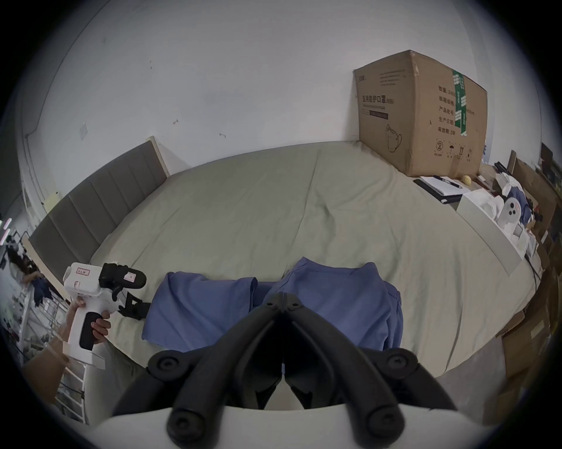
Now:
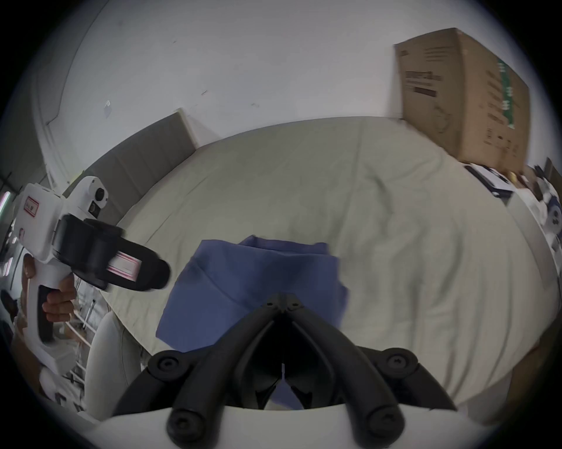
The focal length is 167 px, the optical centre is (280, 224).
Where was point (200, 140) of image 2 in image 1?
[171, 169]
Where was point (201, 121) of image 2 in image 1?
[172, 150]
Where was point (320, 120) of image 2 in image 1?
[281, 149]
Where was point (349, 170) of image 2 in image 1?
[301, 200]
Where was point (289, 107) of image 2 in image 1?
[253, 136]
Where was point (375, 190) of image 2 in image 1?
[322, 215]
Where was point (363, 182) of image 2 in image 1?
[312, 210]
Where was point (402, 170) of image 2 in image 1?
[349, 194]
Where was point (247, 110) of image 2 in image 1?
[214, 140]
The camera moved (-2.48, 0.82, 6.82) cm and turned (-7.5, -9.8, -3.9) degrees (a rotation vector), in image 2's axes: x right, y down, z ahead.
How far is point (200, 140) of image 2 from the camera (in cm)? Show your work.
Match in image 1: (171, 169)
Lens distortion: too large to triangulate
Depth ~ 115.7 cm
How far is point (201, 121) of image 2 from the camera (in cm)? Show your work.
Match in image 1: (172, 150)
Lens distortion: too large to triangulate
Depth ~ 103.5 cm
